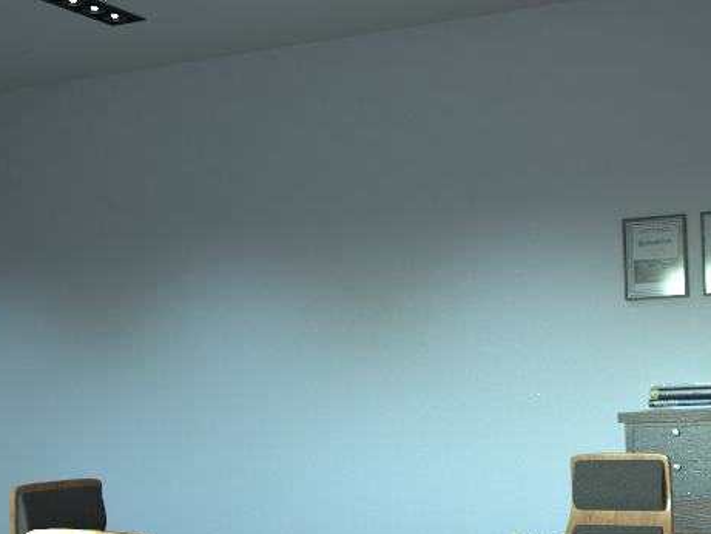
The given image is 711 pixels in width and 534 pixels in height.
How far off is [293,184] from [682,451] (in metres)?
3.37

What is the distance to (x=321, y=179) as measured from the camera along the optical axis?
29.8 feet

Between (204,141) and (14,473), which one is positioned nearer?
(204,141)

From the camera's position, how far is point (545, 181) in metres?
8.33

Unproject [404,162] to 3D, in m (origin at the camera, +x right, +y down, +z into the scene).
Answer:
(0.32, -0.66, 8.81)

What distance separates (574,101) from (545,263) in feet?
3.25

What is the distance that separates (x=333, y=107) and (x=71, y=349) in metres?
2.66

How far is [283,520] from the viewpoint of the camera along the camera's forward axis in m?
9.06

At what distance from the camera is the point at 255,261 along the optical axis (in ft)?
30.5

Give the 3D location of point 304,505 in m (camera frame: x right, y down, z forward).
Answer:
(-0.34, 1.57, 8.99)

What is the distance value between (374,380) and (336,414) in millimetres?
351

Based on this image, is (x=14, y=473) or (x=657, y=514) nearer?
(x=657, y=514)

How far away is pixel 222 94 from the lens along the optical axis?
375 inches

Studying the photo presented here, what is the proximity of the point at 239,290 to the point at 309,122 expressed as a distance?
48.1 inches

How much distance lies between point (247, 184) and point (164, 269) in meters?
0.88

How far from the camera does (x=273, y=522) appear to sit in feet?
29.8

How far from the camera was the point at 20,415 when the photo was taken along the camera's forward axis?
10.2 metres

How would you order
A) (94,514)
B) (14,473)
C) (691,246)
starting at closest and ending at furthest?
1. (94,514)
2. (691,246)
3. (14,473)

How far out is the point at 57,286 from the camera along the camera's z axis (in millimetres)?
10096

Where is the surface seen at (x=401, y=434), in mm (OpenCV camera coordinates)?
(294, 1068, 8680)

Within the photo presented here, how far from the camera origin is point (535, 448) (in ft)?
27.0

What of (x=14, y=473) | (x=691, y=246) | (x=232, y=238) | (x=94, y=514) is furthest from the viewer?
(x=14, y=473)
